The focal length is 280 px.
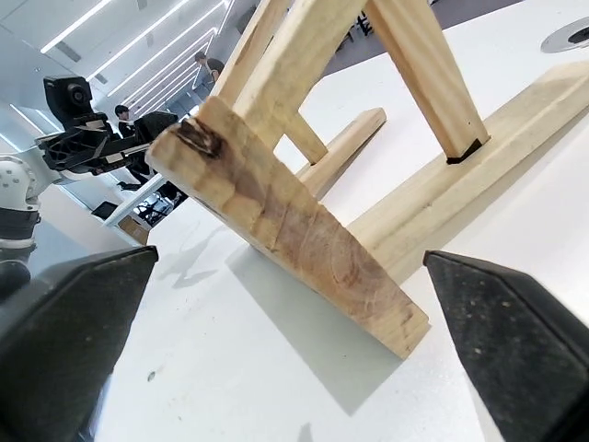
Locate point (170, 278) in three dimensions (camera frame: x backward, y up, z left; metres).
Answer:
(-0.394, -0.059, 0.173)

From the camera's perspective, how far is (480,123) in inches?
6.78

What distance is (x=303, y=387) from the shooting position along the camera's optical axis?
0.157 m

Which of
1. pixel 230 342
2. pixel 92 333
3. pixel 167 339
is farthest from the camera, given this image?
pixel 167 339

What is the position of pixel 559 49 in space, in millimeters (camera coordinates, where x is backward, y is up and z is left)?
(-236, 164, -231)

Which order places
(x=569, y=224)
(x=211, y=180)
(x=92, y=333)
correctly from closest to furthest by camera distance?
1. (x=92, y=333)
2. (x=211, y=180)
3. (x=569, y=224)

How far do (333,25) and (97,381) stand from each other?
0.487 ft

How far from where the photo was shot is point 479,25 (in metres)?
0.385

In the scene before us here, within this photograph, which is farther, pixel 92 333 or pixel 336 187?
pixel 336 187

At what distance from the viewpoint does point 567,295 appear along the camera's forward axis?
114mm

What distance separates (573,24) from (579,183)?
0.230 m

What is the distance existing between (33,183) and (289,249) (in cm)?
39.9

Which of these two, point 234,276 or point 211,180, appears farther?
point 234,276

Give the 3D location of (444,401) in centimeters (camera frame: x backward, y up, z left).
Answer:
(-11.5, -6.7, -6.2)

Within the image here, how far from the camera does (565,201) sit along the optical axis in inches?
5.58

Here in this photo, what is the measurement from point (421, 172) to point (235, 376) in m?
0.193

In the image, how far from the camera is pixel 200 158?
0.282 feet

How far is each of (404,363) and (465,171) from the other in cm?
11.6

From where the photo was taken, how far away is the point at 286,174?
0.321 ft

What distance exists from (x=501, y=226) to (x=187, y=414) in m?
0.233

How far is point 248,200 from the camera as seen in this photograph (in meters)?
0.095

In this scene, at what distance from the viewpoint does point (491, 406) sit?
0.067m
